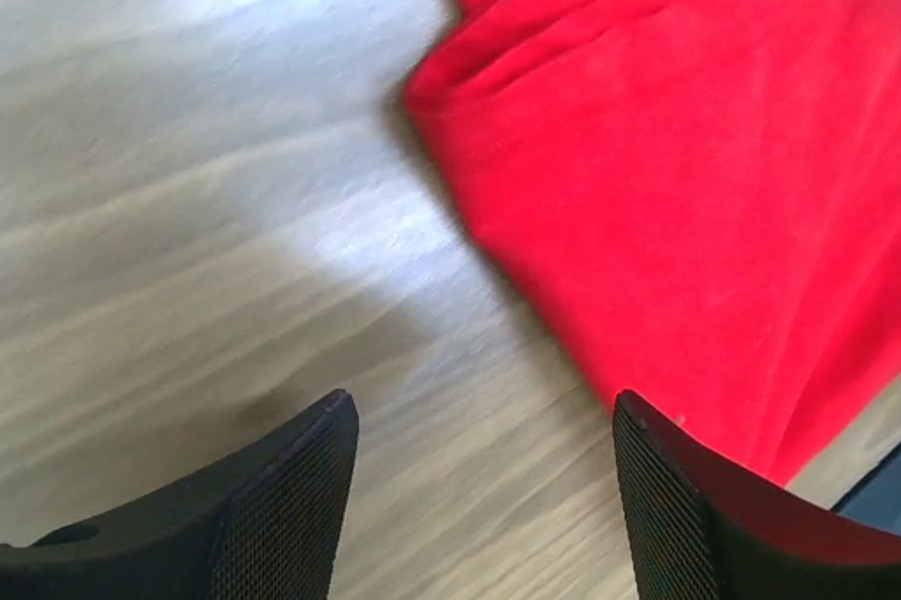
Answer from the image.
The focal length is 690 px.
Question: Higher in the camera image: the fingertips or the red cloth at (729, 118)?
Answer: the red cloth at (729, 118)

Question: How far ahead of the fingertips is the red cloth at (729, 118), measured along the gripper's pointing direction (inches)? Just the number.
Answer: 3.8

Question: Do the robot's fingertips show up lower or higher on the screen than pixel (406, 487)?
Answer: higher

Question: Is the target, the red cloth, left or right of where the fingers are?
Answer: right

